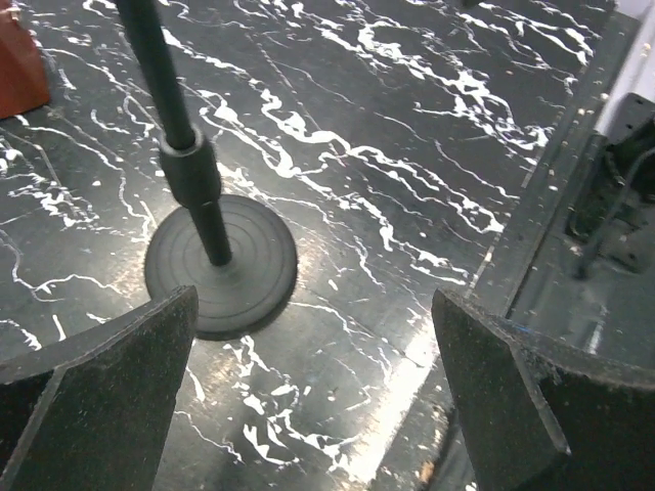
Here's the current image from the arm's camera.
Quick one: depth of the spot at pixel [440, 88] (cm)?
39 cm
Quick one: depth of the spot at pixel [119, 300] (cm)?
28 cm
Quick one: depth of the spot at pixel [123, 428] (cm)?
9 cm
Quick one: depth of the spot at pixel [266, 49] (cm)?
39 cm
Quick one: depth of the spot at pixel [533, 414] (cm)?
8 cm
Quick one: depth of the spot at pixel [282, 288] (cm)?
29 cm
